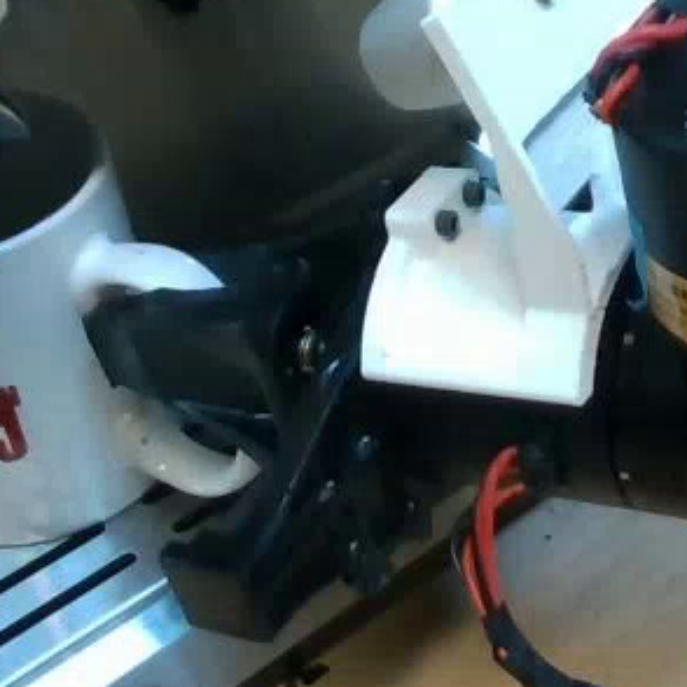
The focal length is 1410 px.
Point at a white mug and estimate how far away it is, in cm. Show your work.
Position in the image: (54, 447)
Edge pixels: (23, 99), (104, 519)
Span in pixels = sqrt((104 - 23)**2 + (519 - 99)**2) = 428 px
True span ~ 11.0 cm
Depth = focal length * true span / span in pixels = 1410 * 11.0 / 428 = 36.2 cm
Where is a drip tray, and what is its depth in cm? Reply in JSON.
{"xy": [45, 627], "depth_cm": 36.4}
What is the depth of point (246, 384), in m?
0.310
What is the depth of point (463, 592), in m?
0.443
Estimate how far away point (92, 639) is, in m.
0.362
